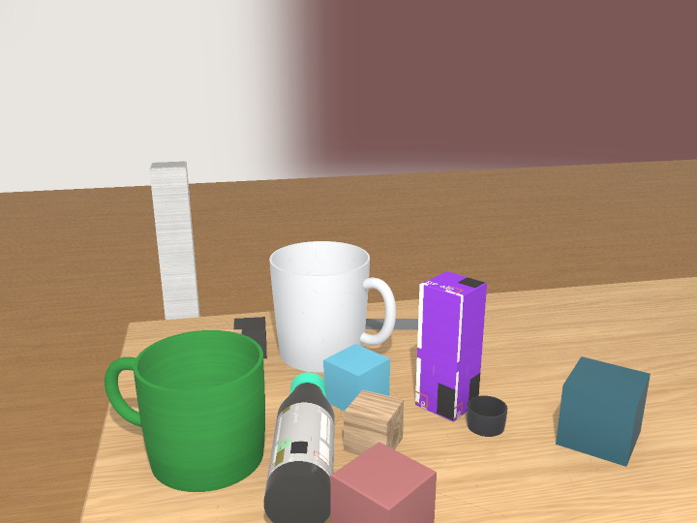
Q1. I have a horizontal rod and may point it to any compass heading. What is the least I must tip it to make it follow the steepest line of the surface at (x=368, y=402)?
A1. 0 degrees

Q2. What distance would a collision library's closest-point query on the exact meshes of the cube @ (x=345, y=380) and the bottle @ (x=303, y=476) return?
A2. 1 centimeter

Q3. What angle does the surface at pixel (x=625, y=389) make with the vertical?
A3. 90 degrees

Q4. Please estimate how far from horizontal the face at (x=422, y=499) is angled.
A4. 90 degrees

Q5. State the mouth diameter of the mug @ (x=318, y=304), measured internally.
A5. 9 centimeters

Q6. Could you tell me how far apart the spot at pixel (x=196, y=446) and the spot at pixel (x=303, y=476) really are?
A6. 8 centimeters

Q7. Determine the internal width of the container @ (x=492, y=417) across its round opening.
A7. 3 centimeters

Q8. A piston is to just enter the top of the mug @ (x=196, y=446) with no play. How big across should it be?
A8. 9 centimeters

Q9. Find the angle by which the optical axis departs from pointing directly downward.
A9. 69 degrees

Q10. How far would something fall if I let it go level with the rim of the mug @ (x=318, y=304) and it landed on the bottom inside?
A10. 10 centimeters

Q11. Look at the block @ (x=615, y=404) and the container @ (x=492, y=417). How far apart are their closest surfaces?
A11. 4 centimeters

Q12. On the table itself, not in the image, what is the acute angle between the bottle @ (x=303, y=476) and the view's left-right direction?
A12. 90 degrees

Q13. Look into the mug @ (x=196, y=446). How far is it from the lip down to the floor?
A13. 8 centimeters

